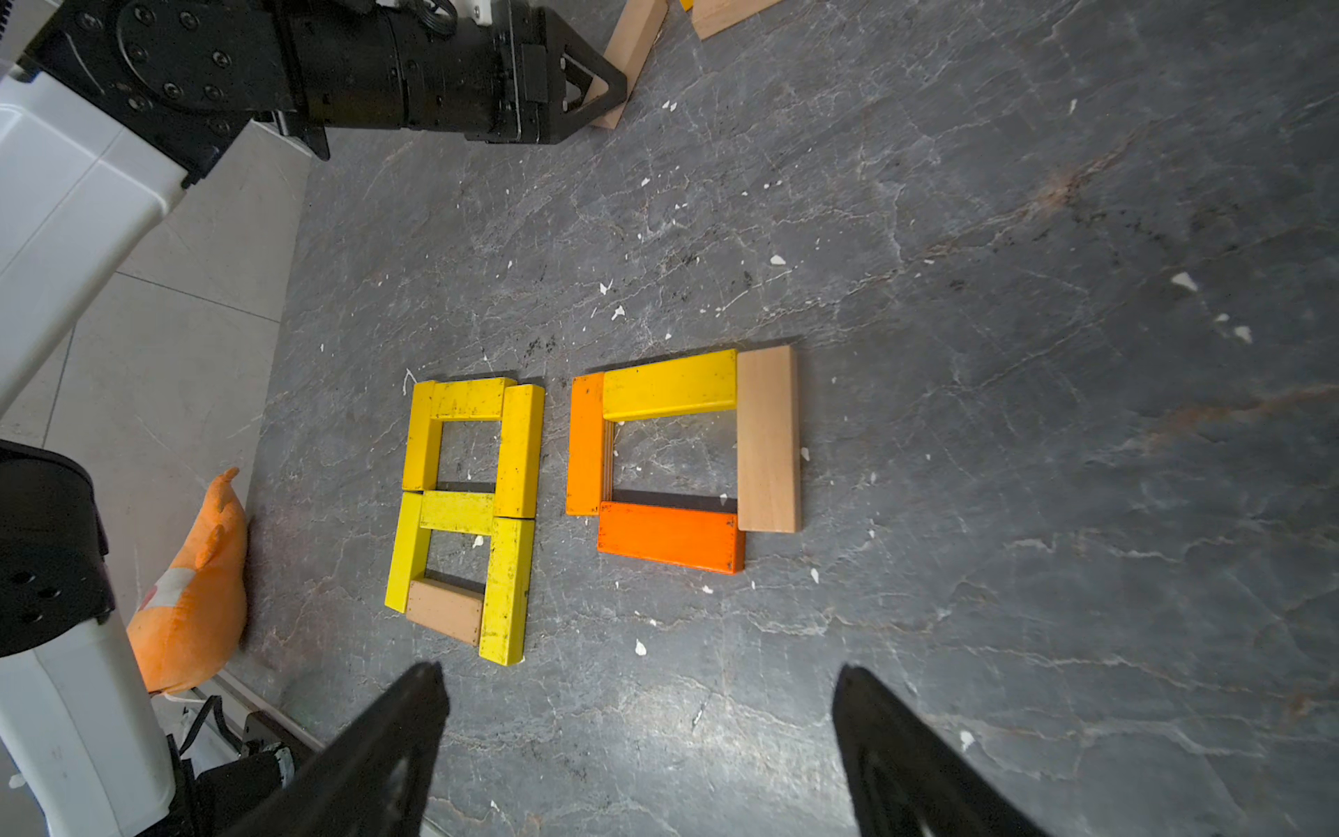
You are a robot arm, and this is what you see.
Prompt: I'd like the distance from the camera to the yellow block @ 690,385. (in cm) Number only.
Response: 27.2

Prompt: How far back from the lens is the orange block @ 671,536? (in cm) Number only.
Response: 26.4

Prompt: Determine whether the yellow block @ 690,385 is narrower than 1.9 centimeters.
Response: no

